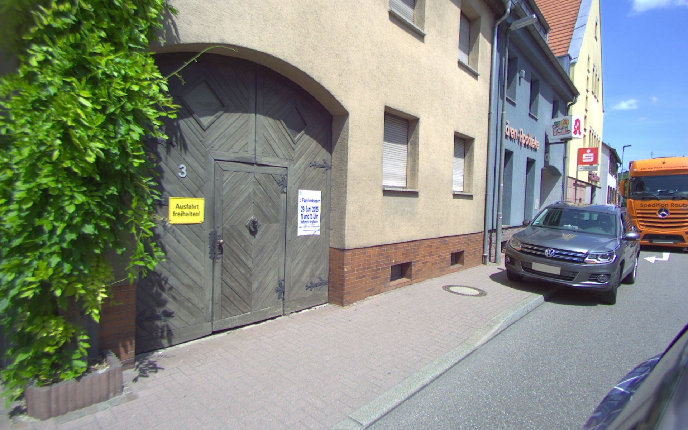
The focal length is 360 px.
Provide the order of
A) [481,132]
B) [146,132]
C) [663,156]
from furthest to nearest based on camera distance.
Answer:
[663,156]
[481,132]
[146,132]

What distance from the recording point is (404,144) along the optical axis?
645 cm

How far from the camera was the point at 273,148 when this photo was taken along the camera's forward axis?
4.36 m

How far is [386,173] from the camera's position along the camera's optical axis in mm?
6078

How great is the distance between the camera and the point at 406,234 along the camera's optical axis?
20.2ft

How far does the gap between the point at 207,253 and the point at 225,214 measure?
1.46 feet

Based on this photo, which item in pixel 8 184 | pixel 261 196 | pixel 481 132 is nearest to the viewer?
pixel 8 184

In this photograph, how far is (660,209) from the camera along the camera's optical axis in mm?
14498

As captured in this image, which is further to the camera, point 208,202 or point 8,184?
point 208,202

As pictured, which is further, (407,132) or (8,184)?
(407,132)

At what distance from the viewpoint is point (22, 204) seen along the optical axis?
2143 mm

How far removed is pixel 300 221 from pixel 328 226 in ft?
1.69

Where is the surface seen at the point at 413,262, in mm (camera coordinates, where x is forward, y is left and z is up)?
(6364, -1326, -895)

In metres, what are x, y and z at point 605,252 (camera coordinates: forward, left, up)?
(5.82, -4.35, -0.65)

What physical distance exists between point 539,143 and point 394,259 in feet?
29.0

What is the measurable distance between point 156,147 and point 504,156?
31.9ft

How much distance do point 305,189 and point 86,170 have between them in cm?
272

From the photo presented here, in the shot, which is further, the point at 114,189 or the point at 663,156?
the point at 663,156

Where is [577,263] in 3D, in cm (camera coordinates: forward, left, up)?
(585, -391, -83)

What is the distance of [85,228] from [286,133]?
8.47 feet

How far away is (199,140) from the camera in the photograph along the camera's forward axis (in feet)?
12.1

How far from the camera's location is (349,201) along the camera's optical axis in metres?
4.99

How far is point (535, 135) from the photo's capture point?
1173 centimetres
